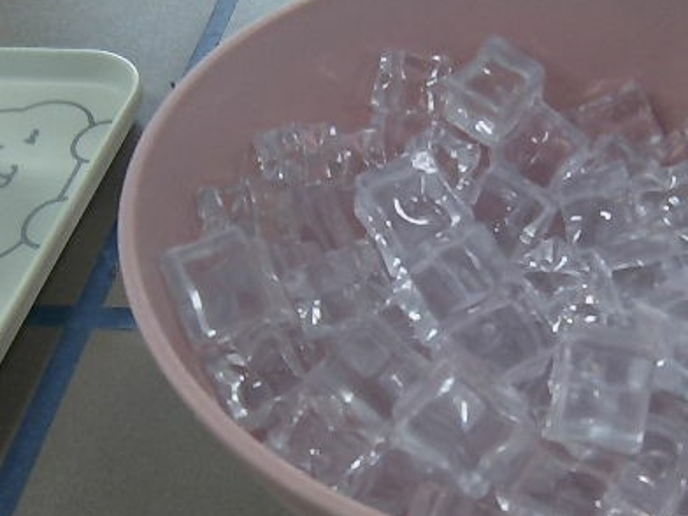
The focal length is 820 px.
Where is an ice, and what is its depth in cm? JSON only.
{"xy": [494, 88], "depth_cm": 25.1}
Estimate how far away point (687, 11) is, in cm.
24.3
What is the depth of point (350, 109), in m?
0.249
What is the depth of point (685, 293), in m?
0.190
